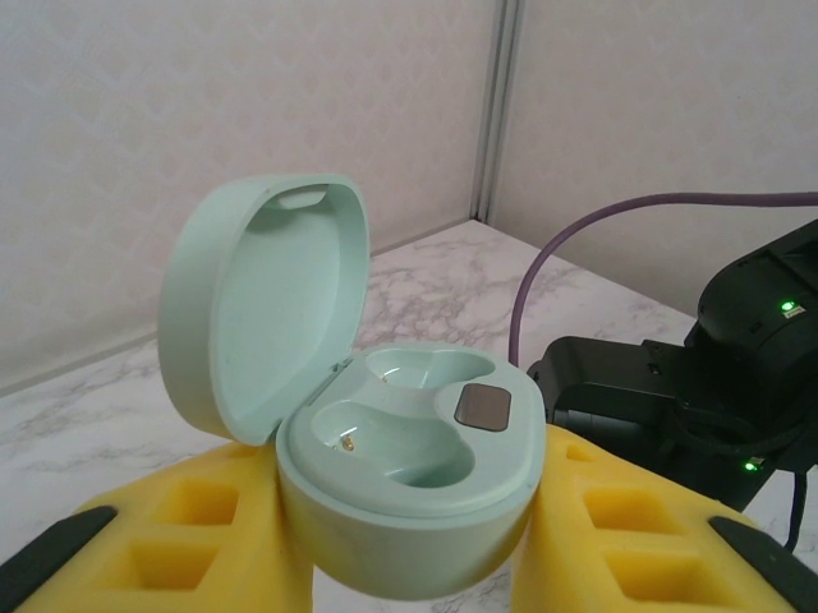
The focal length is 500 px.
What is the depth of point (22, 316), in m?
0.52
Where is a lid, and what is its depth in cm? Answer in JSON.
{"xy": [269, 273], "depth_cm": 9.4}
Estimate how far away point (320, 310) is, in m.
0.11
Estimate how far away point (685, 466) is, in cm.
24.2
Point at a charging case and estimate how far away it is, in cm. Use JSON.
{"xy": [410, 443], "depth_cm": 8.4}
